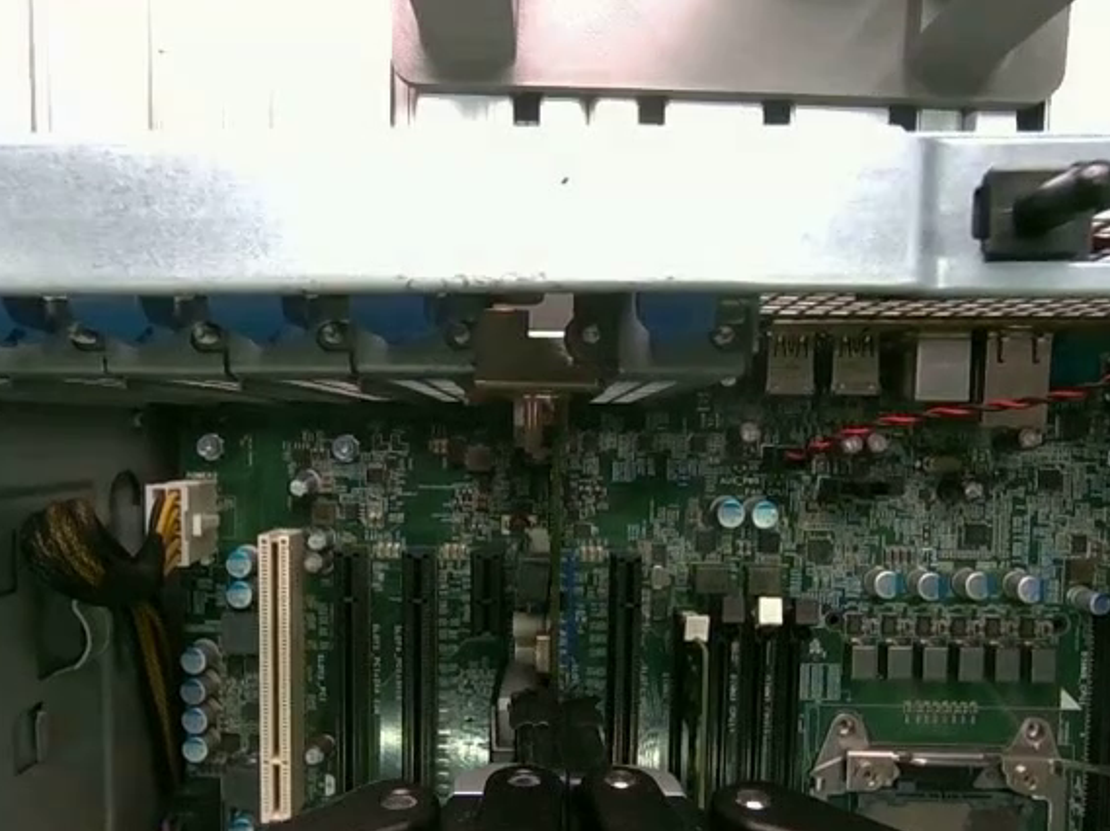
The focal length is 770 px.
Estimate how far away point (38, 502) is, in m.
0.18
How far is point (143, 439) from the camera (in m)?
0.23
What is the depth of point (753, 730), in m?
0.23
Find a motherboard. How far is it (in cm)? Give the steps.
Position in the image: (853, 615)
Opposite edges: (184, 597), (1094, 642)
Apparent size = sqrt((1094 - 184)^2 + (642 - 597)^2) = 911 px
Physical size ≈ 27.4 cm
Distance = focal length * physical size / apparent size = 770 * 27.4 / 911 = 23.2 cm
